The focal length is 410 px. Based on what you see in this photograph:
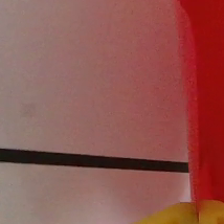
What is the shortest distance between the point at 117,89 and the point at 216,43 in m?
0.043

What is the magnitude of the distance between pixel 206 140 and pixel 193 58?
0.079 feet

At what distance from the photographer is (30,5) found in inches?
4.99

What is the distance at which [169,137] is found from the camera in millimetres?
159

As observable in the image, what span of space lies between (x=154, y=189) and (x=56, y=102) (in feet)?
0.167

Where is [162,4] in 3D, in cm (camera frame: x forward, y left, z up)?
(15.5, -1.9, 4.1)

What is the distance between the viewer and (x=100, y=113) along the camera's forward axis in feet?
0.465

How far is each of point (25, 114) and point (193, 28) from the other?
2.16 inches

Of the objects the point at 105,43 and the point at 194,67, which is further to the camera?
the point at 105,43

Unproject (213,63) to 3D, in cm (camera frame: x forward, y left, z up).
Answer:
(11.4, -2.9, 1.4)

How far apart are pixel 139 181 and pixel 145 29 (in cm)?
5.5

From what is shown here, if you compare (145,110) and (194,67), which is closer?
(194,67)

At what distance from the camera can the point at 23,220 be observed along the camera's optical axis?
0.421 ft

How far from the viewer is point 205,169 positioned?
0.117 m

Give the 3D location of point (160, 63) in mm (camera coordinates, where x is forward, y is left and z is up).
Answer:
(155, -19, 18)

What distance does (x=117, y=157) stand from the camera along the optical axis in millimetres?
146

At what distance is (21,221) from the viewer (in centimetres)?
12.8

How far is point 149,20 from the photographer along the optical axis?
152 millimetres

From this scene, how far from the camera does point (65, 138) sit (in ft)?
0.442
